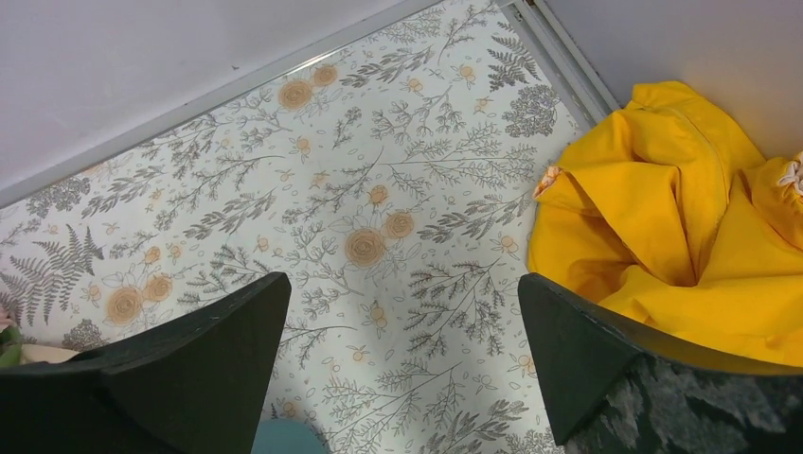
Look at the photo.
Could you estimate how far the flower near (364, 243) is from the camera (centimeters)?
40.3 centimeters
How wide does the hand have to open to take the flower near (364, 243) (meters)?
0.038 meters
